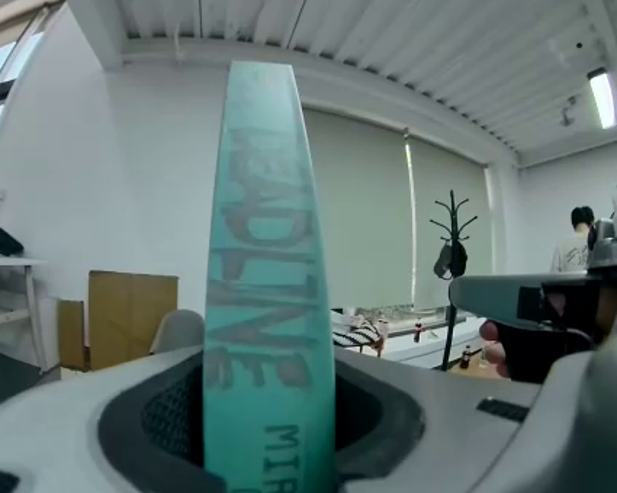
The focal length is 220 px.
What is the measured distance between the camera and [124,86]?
1082 millimetres

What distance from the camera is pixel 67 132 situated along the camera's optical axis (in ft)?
2.974

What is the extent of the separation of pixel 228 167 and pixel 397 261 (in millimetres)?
2276

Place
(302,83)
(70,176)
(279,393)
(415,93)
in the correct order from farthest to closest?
(415,93), (302,83), (70,176), (279,393)

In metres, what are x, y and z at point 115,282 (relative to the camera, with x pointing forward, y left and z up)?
(1.046, 1.207, -0.244)

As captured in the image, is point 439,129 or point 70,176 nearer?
point 70,176

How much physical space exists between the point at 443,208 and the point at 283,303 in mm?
2909

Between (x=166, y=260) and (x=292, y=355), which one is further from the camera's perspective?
(x=166, y=260)

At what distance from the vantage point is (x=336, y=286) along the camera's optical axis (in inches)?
75.07

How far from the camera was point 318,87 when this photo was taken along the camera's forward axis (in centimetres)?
176.5

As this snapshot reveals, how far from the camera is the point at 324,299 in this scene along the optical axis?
8.7 cm

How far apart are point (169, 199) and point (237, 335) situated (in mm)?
1512

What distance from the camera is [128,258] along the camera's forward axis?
1123 mm

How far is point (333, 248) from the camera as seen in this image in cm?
190.2

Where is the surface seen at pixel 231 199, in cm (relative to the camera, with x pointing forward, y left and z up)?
(9.2, 3.4, 2.1)

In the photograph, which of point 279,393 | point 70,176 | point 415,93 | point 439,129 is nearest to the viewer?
point 279,393

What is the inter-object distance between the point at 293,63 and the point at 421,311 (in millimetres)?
2745

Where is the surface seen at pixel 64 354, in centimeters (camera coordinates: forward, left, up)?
(84.5, 162.9, -80.4)

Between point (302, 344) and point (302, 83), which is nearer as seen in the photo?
point (302, 344)

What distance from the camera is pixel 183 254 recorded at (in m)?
1.272

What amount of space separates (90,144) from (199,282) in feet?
4.393

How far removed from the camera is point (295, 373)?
0.243 ft

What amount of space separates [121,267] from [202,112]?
1.279 metres
